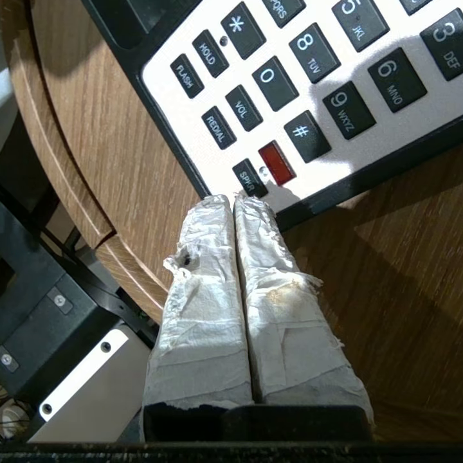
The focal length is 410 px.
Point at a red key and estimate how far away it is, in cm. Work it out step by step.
Position in the image: (277, 163)
Edges: (265, 145), (287, 181)
Size in the image = √((287 − 265)² + (181 − 145)²) = 42 px
Real size ≈ 1.5 cm
Depth = focal length × real size / size in the image = 410 × 1.5 / 42 = 14.6 cm
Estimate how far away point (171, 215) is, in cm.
21.5
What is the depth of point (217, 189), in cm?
16.3
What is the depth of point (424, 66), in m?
0.11
